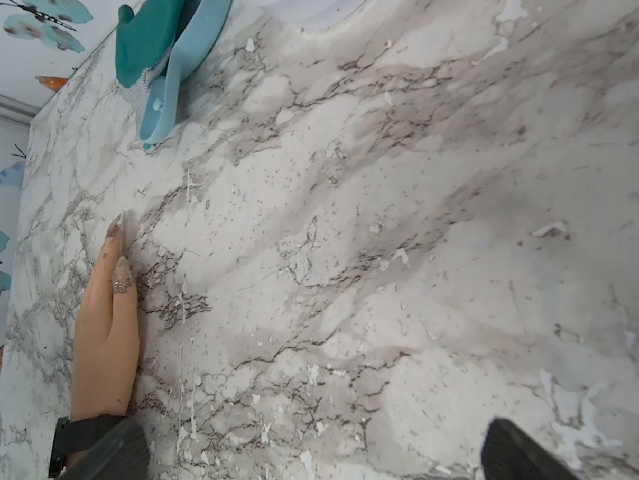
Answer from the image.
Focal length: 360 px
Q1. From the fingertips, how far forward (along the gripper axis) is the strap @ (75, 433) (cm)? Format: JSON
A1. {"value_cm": 11.5}

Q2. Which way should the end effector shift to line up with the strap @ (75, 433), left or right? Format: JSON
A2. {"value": "left"}

